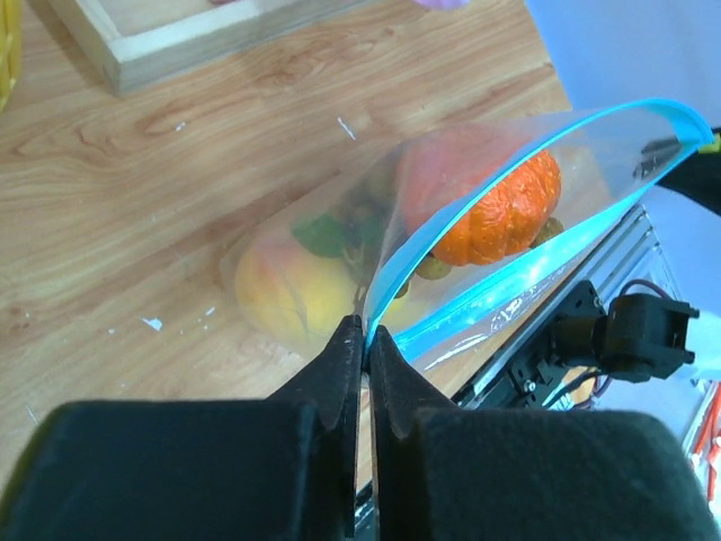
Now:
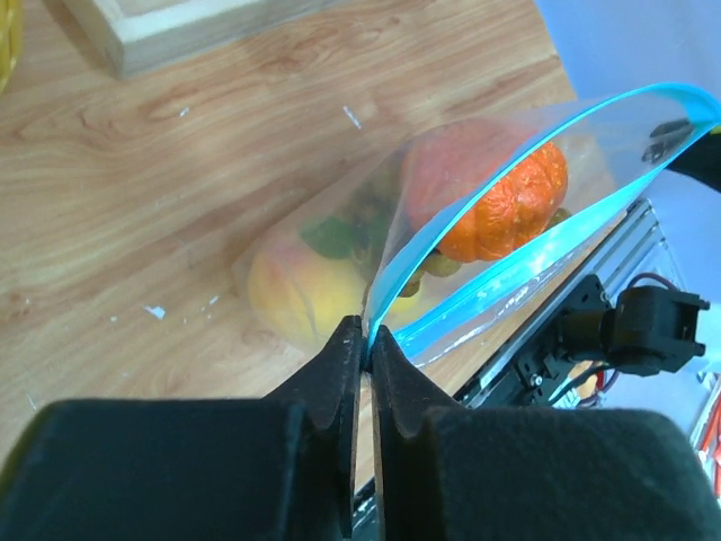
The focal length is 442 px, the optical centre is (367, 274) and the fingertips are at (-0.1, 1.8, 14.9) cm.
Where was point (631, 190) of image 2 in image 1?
[622, 206]
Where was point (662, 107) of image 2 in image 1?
[652, 124]
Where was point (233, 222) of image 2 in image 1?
[229, 234]
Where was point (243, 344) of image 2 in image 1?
[240, 354]
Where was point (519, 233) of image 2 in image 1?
[512, 239]
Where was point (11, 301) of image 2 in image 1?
[12, 315]
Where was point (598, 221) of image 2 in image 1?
[591, 236]
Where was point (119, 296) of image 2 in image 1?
[117, 309]
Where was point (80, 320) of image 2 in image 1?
[79, 333]
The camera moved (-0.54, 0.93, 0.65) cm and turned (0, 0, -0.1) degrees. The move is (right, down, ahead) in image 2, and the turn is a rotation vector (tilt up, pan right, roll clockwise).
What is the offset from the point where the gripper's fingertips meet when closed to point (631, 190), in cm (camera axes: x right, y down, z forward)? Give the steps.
Same point in image 1: (622, 206)
Lens distortion: too large to triangulate
Estimated depth ≈ 18.8 cm
Right of the camera ≈ 11.4 cm
Down from the camera ≈ -3.6 cm
From the fingertips = (right, down, depth) − fingertips = (11.4, -3.6, 18.8) − (-0.1, 1.8, 14.9) = (11.5, -5.4, 3.9) cm
Between the fingers? no
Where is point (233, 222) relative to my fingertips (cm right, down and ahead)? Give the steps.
Same point in image 1: (229, 234)
Lens distortion: small
Without the rotation = (229, 234) rotated by (0, 0, 0.1) degrees = (229, 234)
Shift in y = 234 − 222 = 12 px
Pixels from centre = 234 − 274 = -40 px
Depth = (focal length × move down − pixels from centre × move ahead) / shift = (442 × 0.93 − (-40) × 0.65) / 12 = (411.06 − (-26)) / 12 = 437.06 / 12 = 36.4 cm
Right of the camera = (x − centre x) × depth / focal length = (233 − 367) × 36.4 / 442 = -11.0 cm
Down from the camera = (y − centre y) × depth / focal length = (222 − 274) × 36.4 / 442 = -4.3 cm
From the fingertips = (right, down, depth) − fingertips = (-11.0, -4.3, 36.4) − (-0.1, 1.8, 14.9) = (-10.9, -6.1, 21.5) cm
Between the fingers? no
